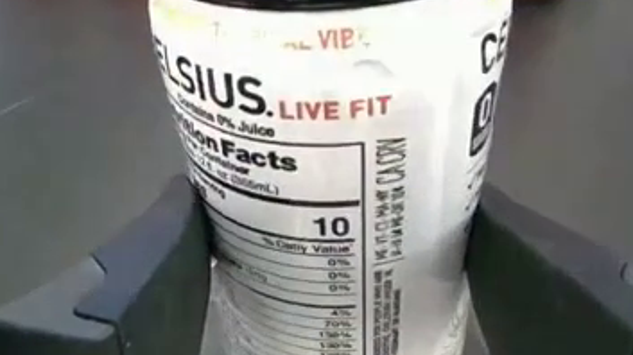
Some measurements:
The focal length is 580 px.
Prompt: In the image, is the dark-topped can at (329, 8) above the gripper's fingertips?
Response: Yes.

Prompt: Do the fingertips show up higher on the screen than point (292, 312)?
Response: Yes.

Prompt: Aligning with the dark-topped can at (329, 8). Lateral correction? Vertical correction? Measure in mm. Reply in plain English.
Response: Relative to where the gripper currently aims, the dark-topped can at (329, 8) lies 5 mm left and 44 mm up.

